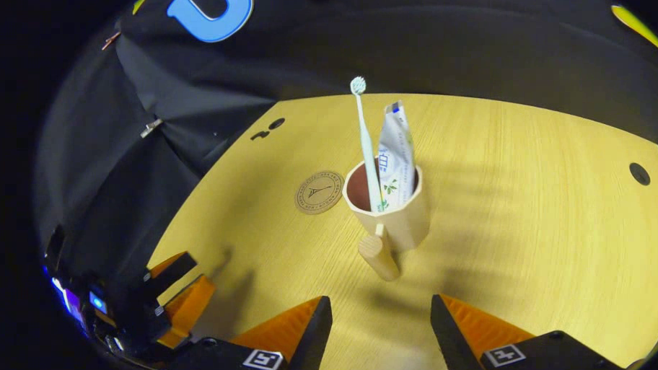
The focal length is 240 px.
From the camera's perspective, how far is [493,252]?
198 millimetres

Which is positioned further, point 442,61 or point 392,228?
point 442,61

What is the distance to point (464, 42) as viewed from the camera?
10.27 inches

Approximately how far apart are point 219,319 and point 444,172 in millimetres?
448

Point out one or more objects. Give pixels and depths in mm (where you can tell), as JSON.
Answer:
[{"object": "handle", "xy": [379, 257], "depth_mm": 169}, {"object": "toothpaste", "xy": [396, 157], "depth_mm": 204}, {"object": "toothbrush", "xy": [364, 138]}, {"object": "cup", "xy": [398, 215], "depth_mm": 188}]

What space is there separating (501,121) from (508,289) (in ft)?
1.064

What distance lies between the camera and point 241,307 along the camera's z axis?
0.961 ft

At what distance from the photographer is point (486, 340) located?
0.063m

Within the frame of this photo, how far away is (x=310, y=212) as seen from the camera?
14.04 inches

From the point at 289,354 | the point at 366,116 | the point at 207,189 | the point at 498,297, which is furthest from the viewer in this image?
the point at 207,189

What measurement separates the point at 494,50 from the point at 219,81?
754mm

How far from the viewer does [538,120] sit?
10.92 inches

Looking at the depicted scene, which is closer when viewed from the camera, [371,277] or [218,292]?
[371,277]

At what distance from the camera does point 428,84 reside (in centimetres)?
41.1

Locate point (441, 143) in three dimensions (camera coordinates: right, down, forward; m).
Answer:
(0.180, -0.080, 0.340)

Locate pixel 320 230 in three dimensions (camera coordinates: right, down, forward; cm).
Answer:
(-1.3, 7.3, 32.7)

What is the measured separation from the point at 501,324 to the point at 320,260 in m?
0.243

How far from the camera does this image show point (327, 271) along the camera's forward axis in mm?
278
